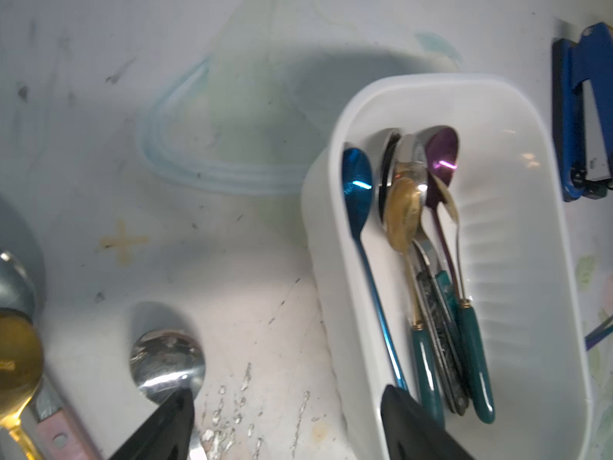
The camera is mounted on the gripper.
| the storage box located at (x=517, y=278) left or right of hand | right |
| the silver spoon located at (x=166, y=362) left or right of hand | left |
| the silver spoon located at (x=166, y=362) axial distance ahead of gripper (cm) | 2.7 |
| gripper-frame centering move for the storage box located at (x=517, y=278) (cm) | 16.9 to the right, 2.2 down |
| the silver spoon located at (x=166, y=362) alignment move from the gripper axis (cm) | 6.1 to the left, 2.1 down |
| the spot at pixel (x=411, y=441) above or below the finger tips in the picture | below |
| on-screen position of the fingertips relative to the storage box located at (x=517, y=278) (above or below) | below |
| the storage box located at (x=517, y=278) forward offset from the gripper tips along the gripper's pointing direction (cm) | 9.6 |
